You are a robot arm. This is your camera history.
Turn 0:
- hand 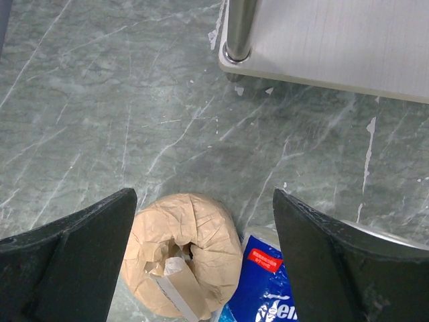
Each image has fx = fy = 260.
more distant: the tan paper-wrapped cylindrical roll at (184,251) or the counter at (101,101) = The counter.
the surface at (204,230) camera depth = 8 in.
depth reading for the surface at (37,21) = 14 in.
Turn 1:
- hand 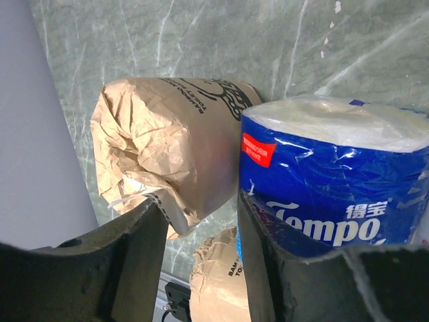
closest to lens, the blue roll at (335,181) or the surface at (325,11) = The blue roll at (335,181).
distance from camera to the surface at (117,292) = 3 in.
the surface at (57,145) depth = 17 in.
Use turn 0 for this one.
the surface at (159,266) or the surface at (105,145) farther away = The surface at (105,145).
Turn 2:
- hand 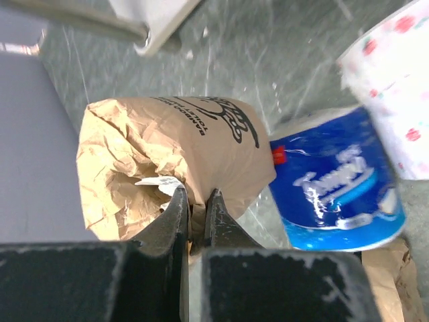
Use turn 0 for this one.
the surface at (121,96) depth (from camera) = 14 in.
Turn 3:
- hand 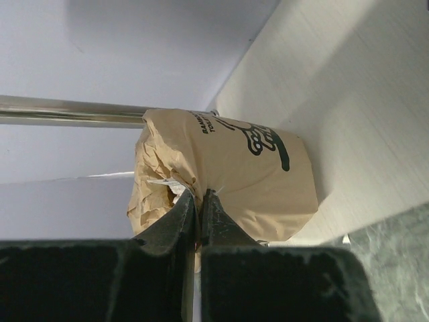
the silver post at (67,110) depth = 9 in.
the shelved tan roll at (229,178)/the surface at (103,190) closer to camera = The shelved tan roll at (229,178).
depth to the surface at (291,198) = 7 in.
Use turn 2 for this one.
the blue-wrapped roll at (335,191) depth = 8 in.
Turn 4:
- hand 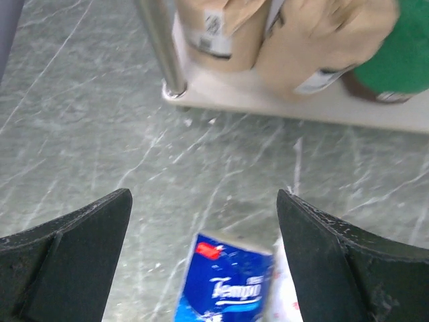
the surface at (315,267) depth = 4 in.
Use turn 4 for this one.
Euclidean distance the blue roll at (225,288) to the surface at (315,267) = 9 in.
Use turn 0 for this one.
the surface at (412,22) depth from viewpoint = 11 in.
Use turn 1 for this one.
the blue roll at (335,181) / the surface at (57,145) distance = 18 in.
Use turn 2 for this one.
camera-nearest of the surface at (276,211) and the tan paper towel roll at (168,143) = The tan paper towel roll at (168,143).
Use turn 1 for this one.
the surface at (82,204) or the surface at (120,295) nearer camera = The surface at (120,295).
